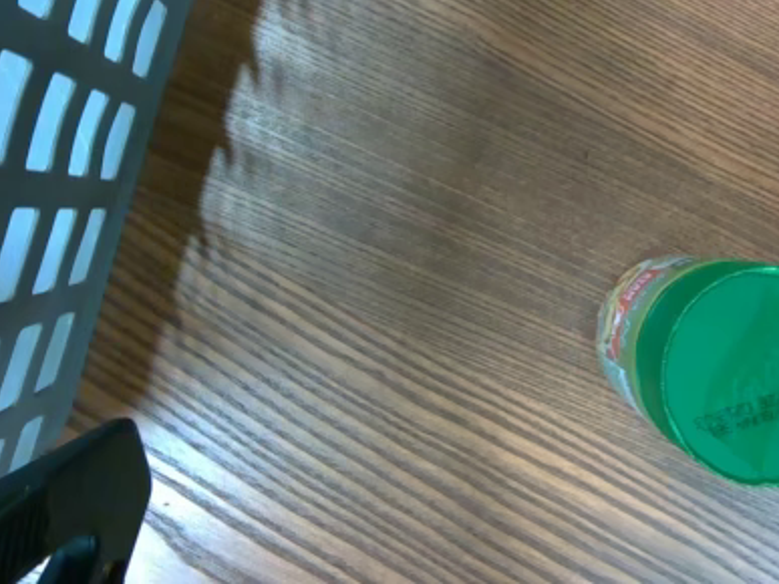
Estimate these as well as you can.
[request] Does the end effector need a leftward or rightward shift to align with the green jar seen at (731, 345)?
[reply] Right
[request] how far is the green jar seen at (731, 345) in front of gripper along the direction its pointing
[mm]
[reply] 86 mm
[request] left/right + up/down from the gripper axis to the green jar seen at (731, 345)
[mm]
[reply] Right 76 mm / down 44 mm
